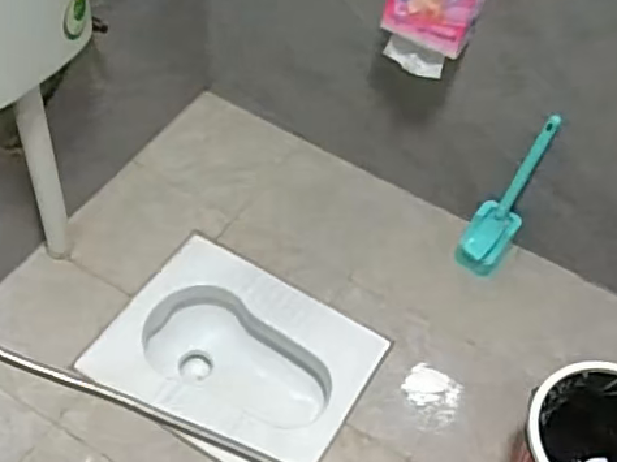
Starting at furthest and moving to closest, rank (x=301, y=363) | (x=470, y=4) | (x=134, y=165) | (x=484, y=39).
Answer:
(x=134, y=165), (x=301, y=363), (x=484, y=39), (x=470, y=4)

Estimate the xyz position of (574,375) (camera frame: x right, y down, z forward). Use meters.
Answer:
(0.453, 0.246, 1.252)

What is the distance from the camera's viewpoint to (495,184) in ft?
5.556

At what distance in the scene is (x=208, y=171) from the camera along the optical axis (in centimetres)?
187.4

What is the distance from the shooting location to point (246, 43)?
6.057 ft

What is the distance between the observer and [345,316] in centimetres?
158.9

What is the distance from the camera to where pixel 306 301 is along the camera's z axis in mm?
1615

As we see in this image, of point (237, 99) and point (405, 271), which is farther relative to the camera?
point (237, 99)

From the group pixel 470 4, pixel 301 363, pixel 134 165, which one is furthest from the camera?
pixel 134 165

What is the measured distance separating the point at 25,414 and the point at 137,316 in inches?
12.03

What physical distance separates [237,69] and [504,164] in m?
0.712

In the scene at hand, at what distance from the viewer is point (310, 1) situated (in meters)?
1.734

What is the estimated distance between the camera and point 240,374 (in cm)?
172.7

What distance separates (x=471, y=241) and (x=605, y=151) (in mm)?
345

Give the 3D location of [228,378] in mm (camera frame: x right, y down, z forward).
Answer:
(-189, 347, 1740)

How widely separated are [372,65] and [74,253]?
818mm

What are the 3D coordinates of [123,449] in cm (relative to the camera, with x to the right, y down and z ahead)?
(-34.9, 41.1, 138.3)

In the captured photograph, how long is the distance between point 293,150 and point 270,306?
0.473 metres

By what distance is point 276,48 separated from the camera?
183.4cm

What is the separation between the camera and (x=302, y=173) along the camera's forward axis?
1.892 metres

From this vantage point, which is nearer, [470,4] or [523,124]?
[470,4]

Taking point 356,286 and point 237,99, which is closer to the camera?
point 356,286

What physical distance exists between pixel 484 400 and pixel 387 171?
62.3cm
